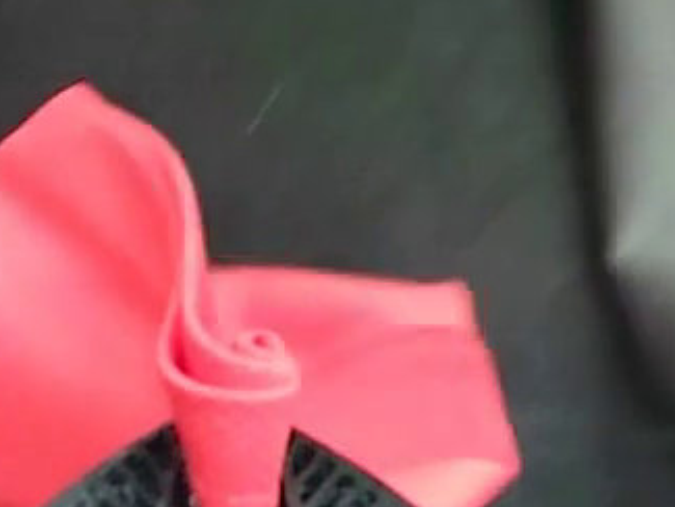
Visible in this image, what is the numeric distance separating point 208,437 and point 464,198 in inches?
5.46

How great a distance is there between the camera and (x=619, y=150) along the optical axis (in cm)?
23.3

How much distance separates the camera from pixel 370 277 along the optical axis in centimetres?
23.3

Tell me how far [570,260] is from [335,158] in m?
0.06

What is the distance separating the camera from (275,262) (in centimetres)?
22.9

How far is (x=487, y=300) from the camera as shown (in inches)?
9.33

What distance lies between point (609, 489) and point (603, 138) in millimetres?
87

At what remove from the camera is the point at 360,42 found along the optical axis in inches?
9.37

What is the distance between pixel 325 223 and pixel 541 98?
0.209 ft

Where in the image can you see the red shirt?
(59, 294)

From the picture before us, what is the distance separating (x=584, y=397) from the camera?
9.40 inches

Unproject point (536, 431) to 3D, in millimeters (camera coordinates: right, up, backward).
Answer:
(49, -44, -236)

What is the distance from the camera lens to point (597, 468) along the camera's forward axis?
237 millimetres

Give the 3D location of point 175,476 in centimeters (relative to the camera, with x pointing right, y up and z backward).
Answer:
(-2.0, -2.8, -11.5)

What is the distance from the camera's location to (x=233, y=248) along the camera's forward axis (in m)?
0.23
